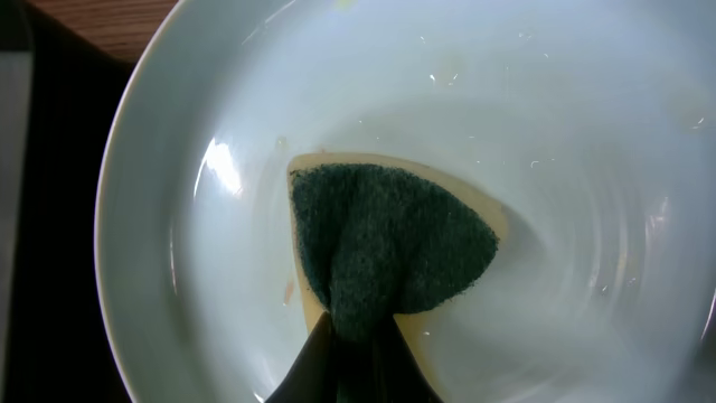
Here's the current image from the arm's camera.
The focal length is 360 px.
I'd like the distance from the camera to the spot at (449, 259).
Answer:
10.2cm, roughly.
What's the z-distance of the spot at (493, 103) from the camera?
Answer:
Estimated at 10.7cm.
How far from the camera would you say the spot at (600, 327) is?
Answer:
The spot at (600, 327) sits about 10.2cm away.
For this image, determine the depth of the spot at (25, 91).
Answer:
About 10.5cm.
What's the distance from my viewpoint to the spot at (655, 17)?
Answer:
About 10.3cm.
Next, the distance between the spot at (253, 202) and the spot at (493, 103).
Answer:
That's roughly 7.8cm.
